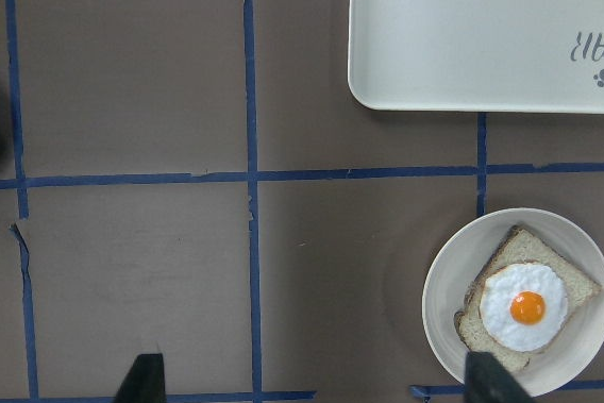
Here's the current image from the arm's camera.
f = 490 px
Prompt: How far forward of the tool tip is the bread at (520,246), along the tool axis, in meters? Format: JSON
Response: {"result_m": 0.343}

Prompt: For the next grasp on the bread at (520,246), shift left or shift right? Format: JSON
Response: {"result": "right"}

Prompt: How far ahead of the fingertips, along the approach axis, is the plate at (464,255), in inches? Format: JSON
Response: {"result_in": 14.0}

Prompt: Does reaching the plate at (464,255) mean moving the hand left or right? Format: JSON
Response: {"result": "right"}

